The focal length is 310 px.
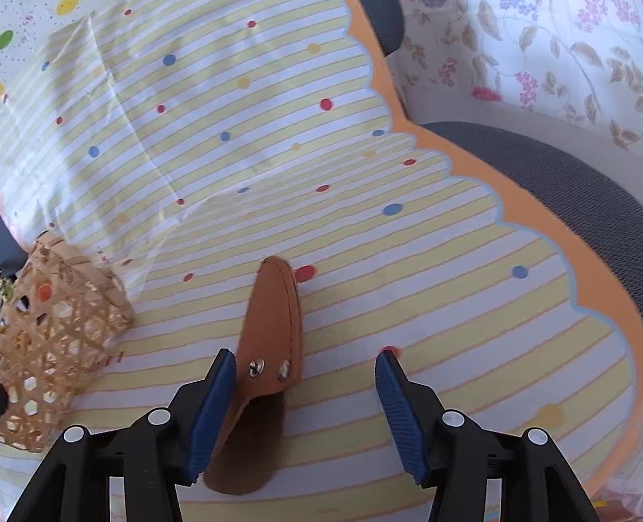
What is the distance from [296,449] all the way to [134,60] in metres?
0.397

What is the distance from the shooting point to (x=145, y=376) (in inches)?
6.06

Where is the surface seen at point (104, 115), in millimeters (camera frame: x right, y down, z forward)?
(-246, -176, 261)

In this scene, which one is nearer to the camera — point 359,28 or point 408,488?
point 408,488

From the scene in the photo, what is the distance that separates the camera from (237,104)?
30.8cm

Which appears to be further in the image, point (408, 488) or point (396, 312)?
point (396, 312)

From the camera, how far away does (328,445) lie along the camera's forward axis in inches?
4.15

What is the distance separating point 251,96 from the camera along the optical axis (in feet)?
1.010

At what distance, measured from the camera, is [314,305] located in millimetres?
167

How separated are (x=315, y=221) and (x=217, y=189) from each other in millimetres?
178

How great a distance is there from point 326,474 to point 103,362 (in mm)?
173

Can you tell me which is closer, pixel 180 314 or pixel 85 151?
pixel 180 314

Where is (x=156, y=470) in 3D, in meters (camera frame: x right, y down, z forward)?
(-0.037, 0.048, 0.051)

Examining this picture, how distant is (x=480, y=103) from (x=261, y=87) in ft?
1.461

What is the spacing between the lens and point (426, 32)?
48.3 centimetres

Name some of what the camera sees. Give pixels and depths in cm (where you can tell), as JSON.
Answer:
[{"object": "grey chair", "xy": [599, 222]}, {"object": "basket", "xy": [46, 336], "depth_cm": 12.3}]

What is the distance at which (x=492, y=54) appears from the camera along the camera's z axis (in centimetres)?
39.0

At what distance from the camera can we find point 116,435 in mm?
62
